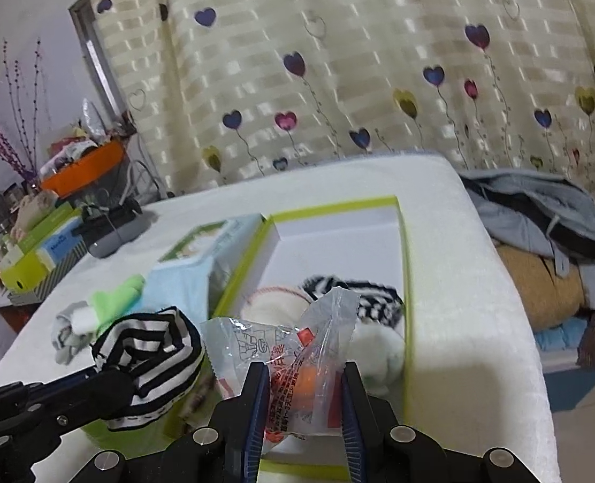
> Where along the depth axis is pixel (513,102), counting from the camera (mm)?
About 594 millimetres.
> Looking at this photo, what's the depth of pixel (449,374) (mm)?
About 185 millimetres.
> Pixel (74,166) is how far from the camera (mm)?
About 755 millimetres.
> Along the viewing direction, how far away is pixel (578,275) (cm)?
About 41.4 centimetres.
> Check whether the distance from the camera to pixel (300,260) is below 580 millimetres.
Yes.
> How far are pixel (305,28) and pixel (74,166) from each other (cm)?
About 69.0 centimetres.
